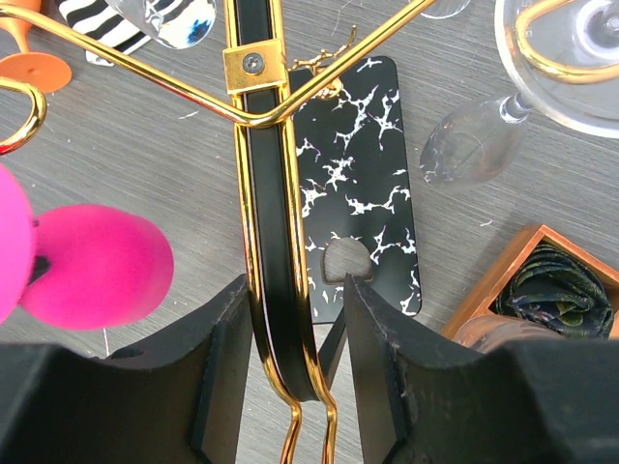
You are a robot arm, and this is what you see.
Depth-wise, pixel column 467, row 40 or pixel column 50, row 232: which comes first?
pixel column 50, row 232
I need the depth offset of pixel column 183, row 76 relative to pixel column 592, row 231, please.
7.7 centimeters
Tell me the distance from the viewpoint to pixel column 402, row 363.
6.3 centimeters
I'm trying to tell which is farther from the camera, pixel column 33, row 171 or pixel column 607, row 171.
pixel column 33, row 171
